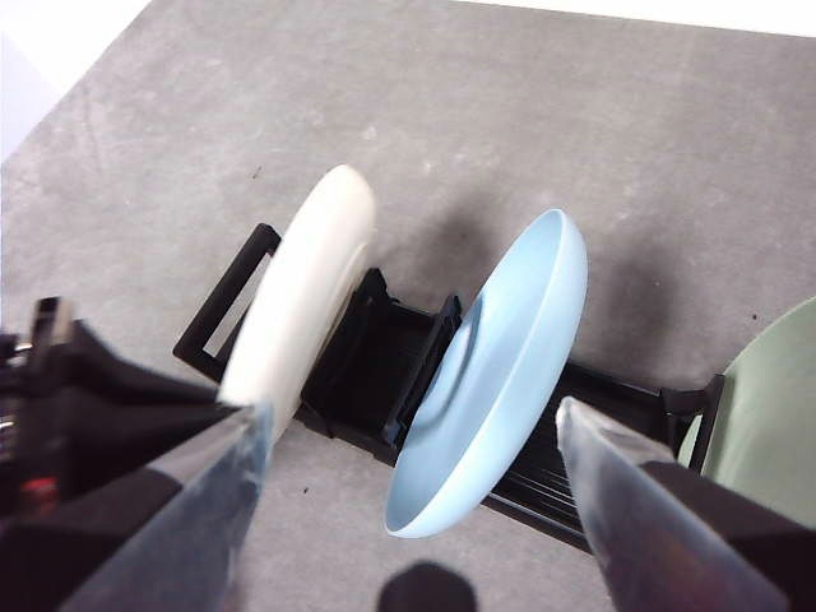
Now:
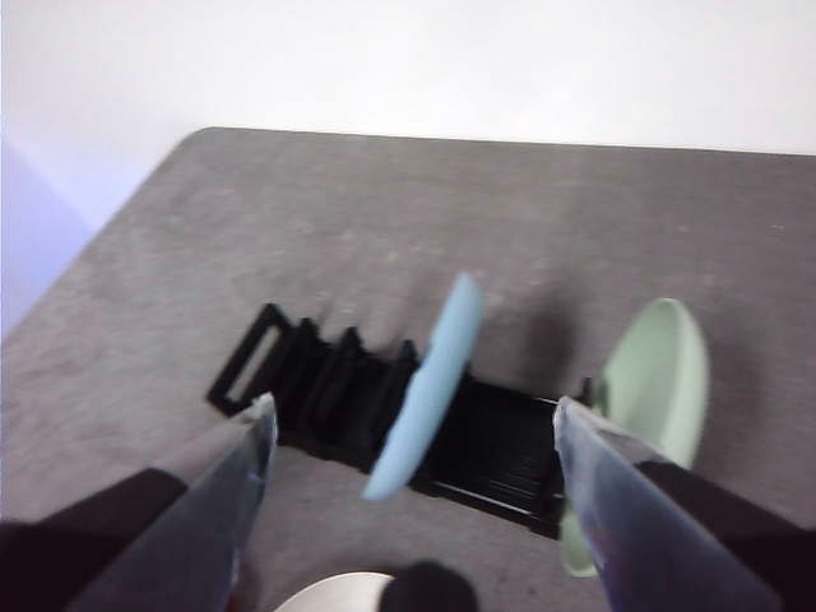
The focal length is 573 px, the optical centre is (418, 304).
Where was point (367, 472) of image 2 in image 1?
[387, 464]
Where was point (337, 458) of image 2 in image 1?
[346, 438]
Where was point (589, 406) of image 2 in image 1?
[713, 414]
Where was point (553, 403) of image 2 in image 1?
[645, 393]
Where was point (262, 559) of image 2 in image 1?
[245, 561]
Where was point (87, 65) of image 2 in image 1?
out of view
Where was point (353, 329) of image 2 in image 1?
[378, 270]
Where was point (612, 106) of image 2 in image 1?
out of view
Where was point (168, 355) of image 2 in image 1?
[136, 275]
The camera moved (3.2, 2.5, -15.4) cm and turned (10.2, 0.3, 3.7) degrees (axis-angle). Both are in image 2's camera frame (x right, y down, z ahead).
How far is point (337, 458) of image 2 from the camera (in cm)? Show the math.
Match in image 1: (346, 438)
Lens distortion: small
With the camera's turn undone = (346, 438) rotated by (-10.2, -0.3, -3.7) degrees = (351, 556)
Parallax in y = 556 − 458 = 98 px
Pixels from centre = 556 − 304 = 252 px
Depth = (focal length × move down − pixels from centre × move ahead) / parallax = (573 × 2.5 − 252 × (-15.4)) / 98 = (1432.5 − (-3880.8)) / 98 = 5313.3 / 98 = 54.2 cm
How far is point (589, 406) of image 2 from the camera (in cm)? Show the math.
Match in image 1: (713, 414)
Lens distortion: small
With the camera's turn undone = (713, 414) rotated by (-10.2, -0.3, -3.7) degrees = (734, 504)
Parallax in x = 734 − 589 = 145 px
Pixels from centre = 734 − 418 = 316 px
Depth = (focal length × move right − pixels from centre × move ahead) / parallax = (573 × 3.2 − 316 × (-15.4)) / 145 = (1833.6 − (-4866.4)) / 145 = 6700 / 145 = 46.2 cm
